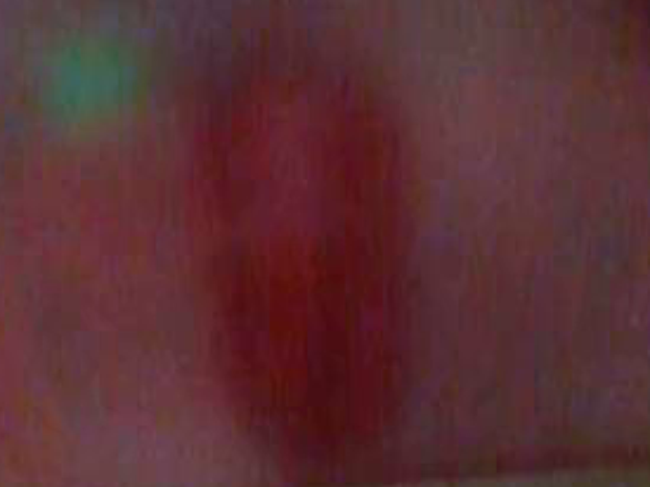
[request] Give the 3D distance separating the spot at pixel (530,29) and the spot at pixel (76,209). Reply in plain English.
[reply] ~28.6 cm
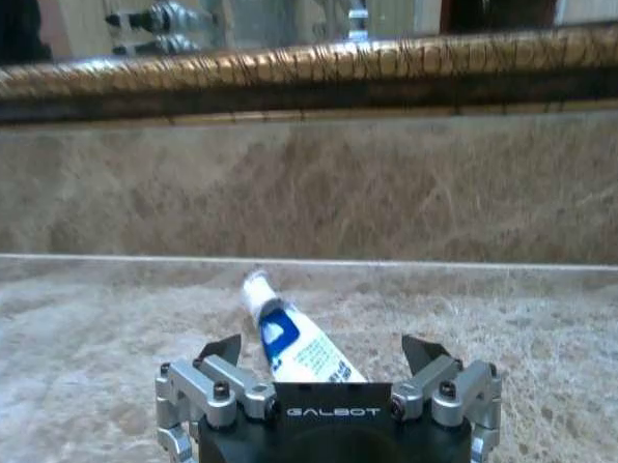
[request] Give the 3D distance separating the spot at pixel (433,214) and the spot at pixel (604,285). Reply in plain English.
[reply] ~17.2 cm
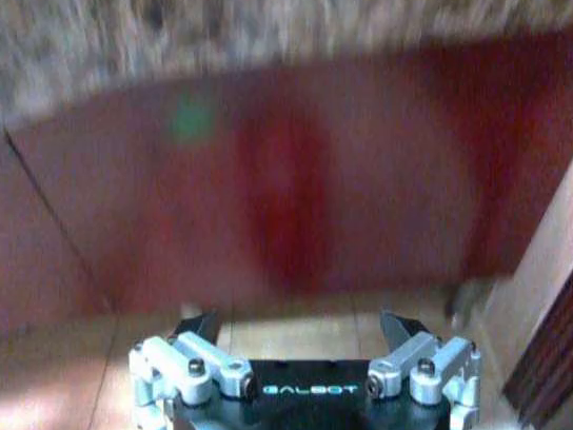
[request] Give the 3D distance separating the spot at pixel (298,11) and the spot at pixel (516,93). Reply in plain English.
[reply] ~31.9 cm
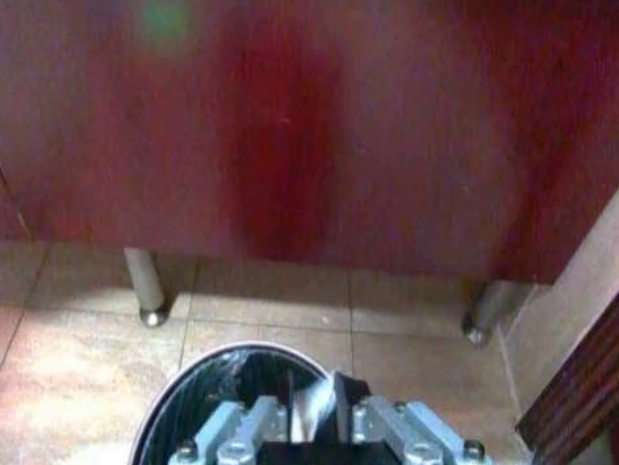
[request] Give the 3D distance separating the spot at pixel (376,147) and the spot at pixel (285,44). Reply in plain English.
[reply] ~14.6 cm
